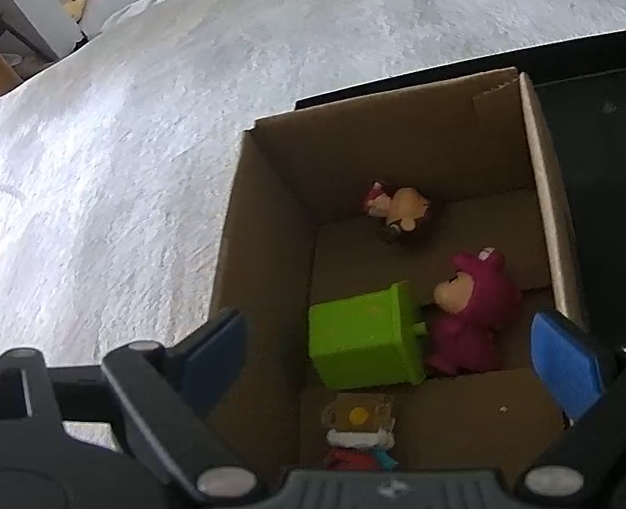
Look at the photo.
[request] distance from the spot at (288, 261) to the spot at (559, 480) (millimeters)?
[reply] 257 mm
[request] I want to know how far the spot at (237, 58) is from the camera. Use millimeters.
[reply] 534 mm
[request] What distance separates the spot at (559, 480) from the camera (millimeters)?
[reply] 61 mm
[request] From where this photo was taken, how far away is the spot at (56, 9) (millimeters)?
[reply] 1677 mm
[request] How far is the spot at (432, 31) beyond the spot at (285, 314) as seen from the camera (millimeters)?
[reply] 134 mm
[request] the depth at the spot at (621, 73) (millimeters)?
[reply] 318 mm
